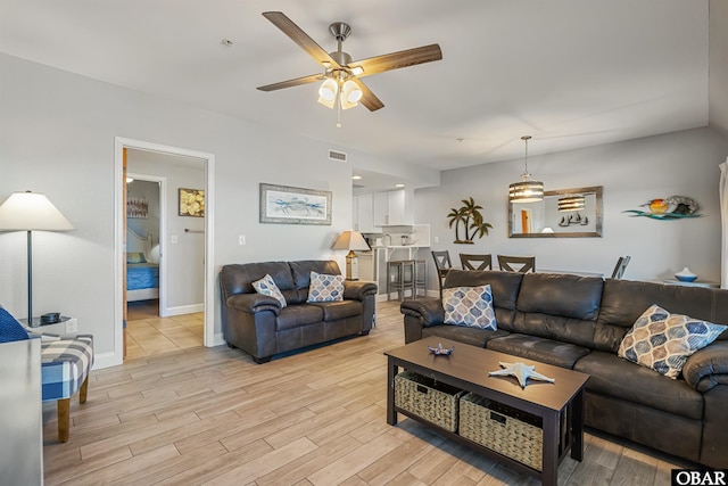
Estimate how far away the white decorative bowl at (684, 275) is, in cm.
417.2
